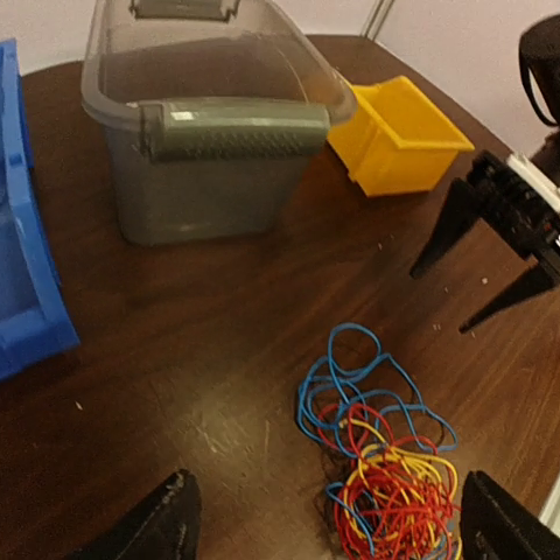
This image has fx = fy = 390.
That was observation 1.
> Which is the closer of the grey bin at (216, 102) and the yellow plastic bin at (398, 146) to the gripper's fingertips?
The grey bin
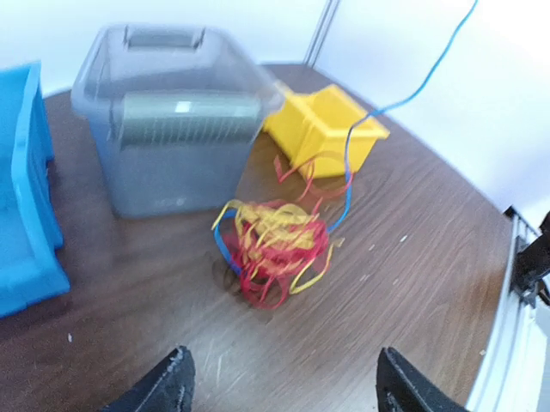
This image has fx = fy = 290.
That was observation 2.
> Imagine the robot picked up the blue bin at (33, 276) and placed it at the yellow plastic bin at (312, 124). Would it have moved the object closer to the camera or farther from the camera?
Farther
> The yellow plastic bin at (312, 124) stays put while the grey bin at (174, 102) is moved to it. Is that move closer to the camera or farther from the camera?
Farther
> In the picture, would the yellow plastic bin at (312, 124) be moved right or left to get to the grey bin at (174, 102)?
Left
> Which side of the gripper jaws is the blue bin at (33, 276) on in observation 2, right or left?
Left
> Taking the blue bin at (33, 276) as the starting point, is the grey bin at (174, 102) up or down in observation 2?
Up
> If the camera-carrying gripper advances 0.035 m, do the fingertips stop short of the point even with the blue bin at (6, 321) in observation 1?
Yep
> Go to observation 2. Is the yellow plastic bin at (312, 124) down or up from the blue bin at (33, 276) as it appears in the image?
Up
